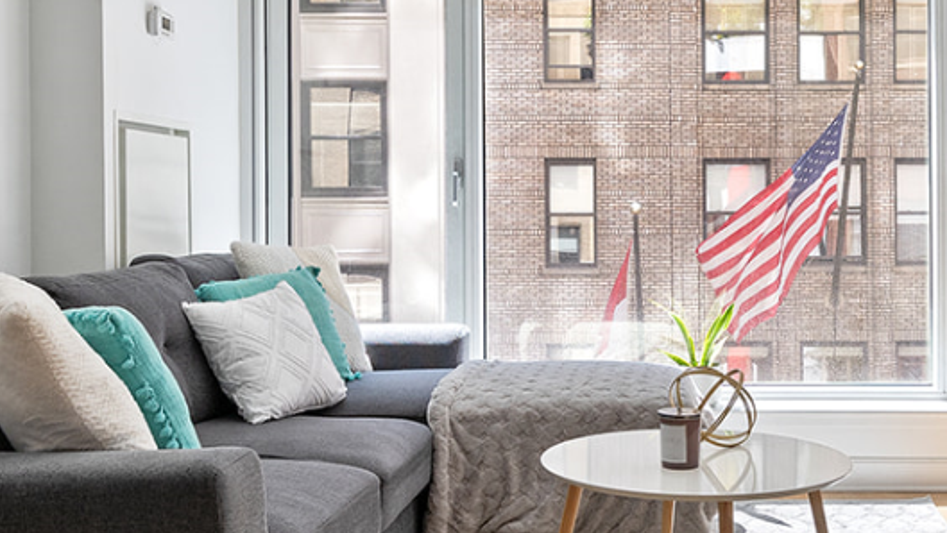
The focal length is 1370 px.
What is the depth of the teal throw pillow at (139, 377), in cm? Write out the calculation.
Endpoints: (93, 306), (194, 448)
True span ≈ 35.9 cm
Apparent span = √((194 - 93)² + (448 - 306)²) = 174 px
Distance from the camera = focal length × true span / apparent span = 1370 × 35.9 / 174 = 282.7 cm
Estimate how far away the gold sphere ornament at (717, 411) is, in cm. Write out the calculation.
Endpoints: (667, 405), (755, 405)
True span ≈ 20.7 cm
Apparent span = 755 - 667 = 88 px
Distance from the camera = focal length × true span / apparent span = 1370 × 20.7 / 88 = 322.3 cm
